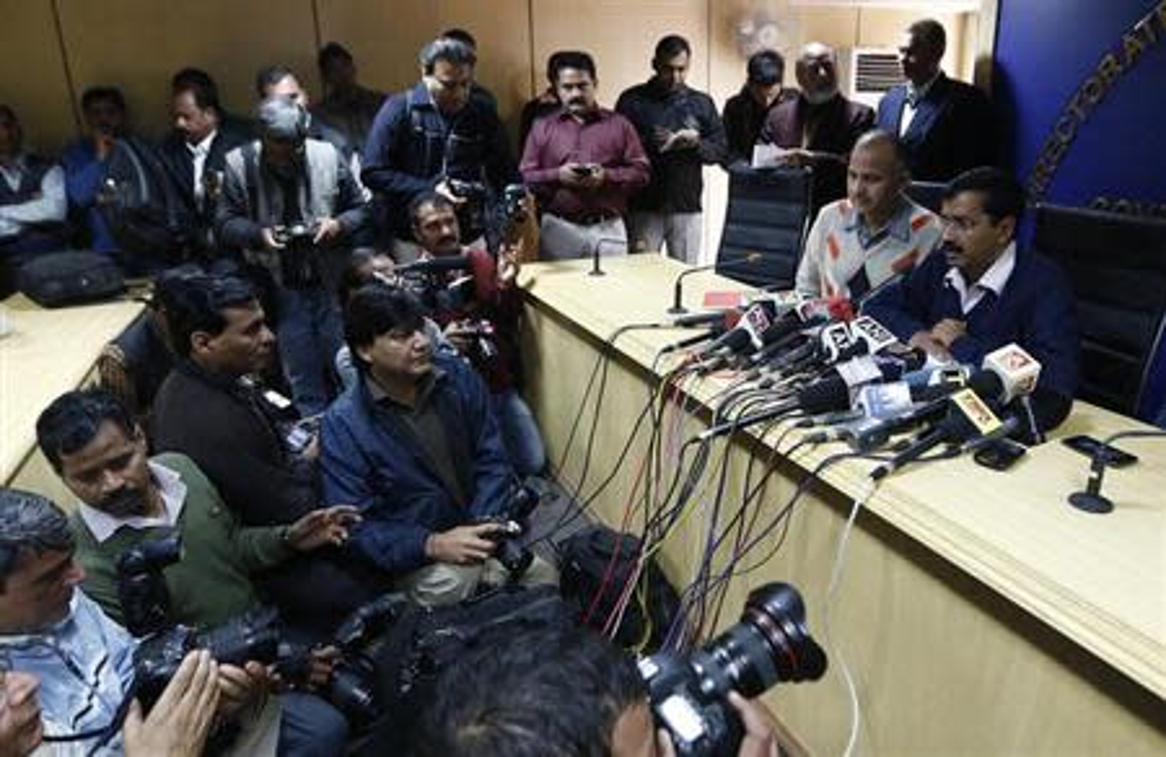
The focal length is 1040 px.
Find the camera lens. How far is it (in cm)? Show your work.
Pixel: (763, 646)
Edges: (703, 685), (804, 618)
Size in pixels = sqrt((804 - 703)^2 + (685 - 618)^2) = 121 px
Real size: about 14.5 cm
Depth = focal length * real size / size in pixels = 1040 * 14.5 / 121 = 124.6 cm
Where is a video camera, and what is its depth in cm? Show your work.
Pixel: (244, 636)
Edges: (123, 607), (374, 667)
Size in pixels = sqrt((374 - 123)^2 + (667 - 607)^2) = 258 px
Real size: about 37.1 cm
Depth = focal length * real size / size in pixels = 1040 * 37.1 / 258 = 149.6 cm
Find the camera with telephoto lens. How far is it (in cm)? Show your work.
Pixel: (514, 530)
Edges: (511, 579), (519, 486)
Size in pixels = sqrt((519 - 511)^2 + (579 - 486)^2) = 93 px
Real size: about 19.5 cm
Depth = focal length * real size / size in pixels = 1040 * 19.5 / 93 = 218.1 cm
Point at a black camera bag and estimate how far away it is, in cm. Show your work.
Pixel: (607, 584)
Edges: (571, 537), (662, 641)
Size in pixels = sqrt((662 - 571)^2 + (641 - 537)^2) = 138 px
Real size: about 30.0 cm
Depth = focal length * real size / size in pixels = 1040 * 30.0 / 138 = 226.1 cm
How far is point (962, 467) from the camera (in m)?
1.60
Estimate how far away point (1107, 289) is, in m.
2.25
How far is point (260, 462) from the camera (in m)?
1.98
